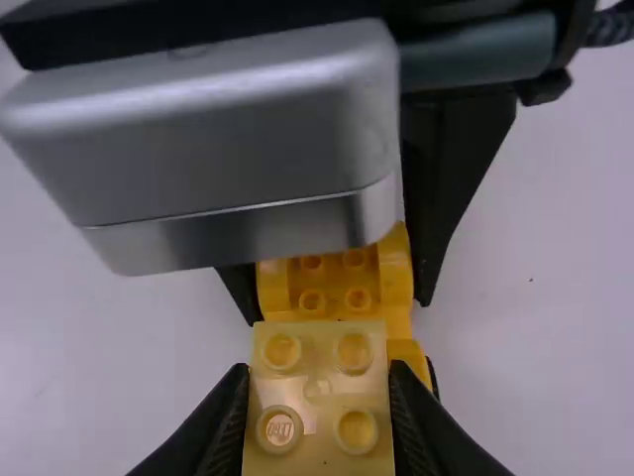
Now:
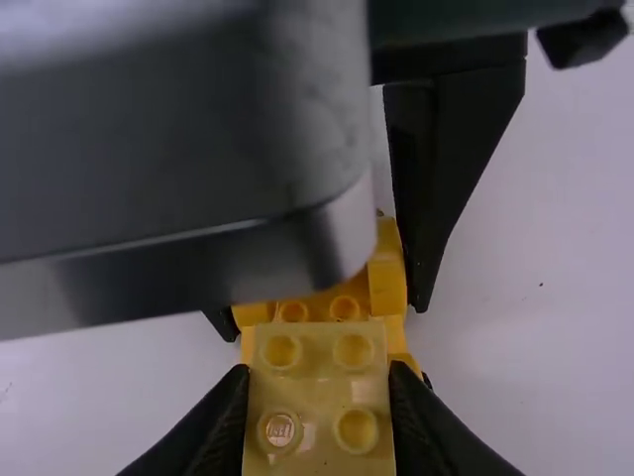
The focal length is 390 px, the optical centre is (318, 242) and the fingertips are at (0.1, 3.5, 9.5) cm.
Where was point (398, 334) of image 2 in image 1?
[405, 326]
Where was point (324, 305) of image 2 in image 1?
[340, 296]
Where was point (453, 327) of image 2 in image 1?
[453, 320]
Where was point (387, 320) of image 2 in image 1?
[390, 317]
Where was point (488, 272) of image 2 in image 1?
[484, 272]
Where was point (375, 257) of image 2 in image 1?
[387, 252]
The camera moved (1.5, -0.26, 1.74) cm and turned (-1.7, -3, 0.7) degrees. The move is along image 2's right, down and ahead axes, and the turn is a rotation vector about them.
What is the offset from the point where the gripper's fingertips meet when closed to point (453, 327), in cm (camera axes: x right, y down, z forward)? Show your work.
In image 1: (453, 320)
Lens distortion: small
With the camera's turn undone = (453, 320) rotated by (1.7, 3, -0.7) degrees = (476, 308)
Parallax in x = 476 − 453 = 23 px
Pixels from centre = 476 − 318 = 158 px
Depth = (focal length × move right − pixels from centre × move ahead) / parallax = (390 × 1.5 − 158 × 1.74) / 23 = (585 − 274.92) / 23 = 310.08 / 23 = 13.5 cm
Right of the camera = (x − centre x) × depth / focal length = (453 − 318) × 13.5 / 390 = 4.7 cm
Down from the camera = (y − centre y) × depth / focal length = (327 − 242) × 13.5 / 390 = 2.9 cm
Offset = (right, down, depth) − fingertips = (4.7, 2.9, 13.5) − (0.1, 3.5, 9.5) = (4.6, -0.6, 4.0) cm
Between the fingers? no
